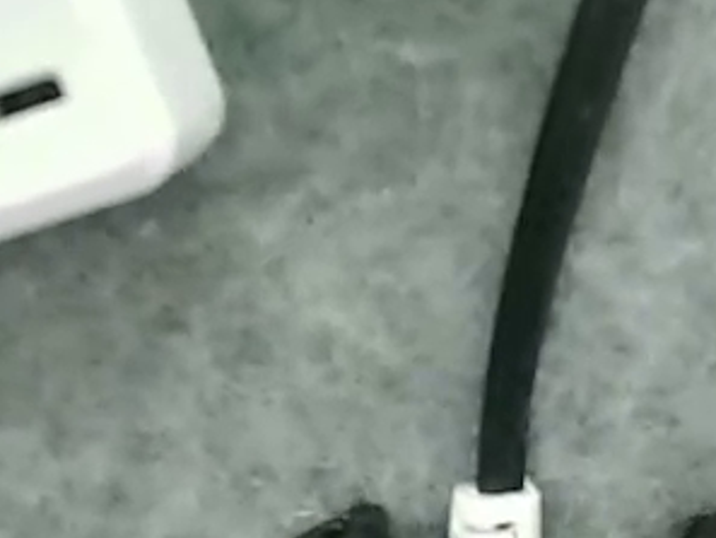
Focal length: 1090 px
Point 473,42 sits 11.1 cm from the camera.
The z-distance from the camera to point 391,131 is 11.4 cm.
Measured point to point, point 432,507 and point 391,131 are 4.5 cm apart.
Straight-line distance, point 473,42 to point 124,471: 6.1 cm.
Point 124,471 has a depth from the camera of 12.4 cm.
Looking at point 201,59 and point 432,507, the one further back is point 432,507.
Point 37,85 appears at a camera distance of 9.2 cm.
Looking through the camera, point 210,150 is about 11.4 cm away.
